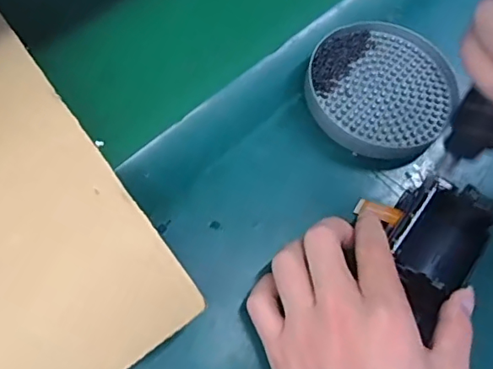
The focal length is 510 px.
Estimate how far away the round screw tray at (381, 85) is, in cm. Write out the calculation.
Opposite edges: (304, 93), (458, 93)
Real size: about 12.2 cm
Size in the image = 458 - 304 = 154 px
Depth = focal length * real size / size in the image = 510 * 12.2 / 154 = 40.4 cm
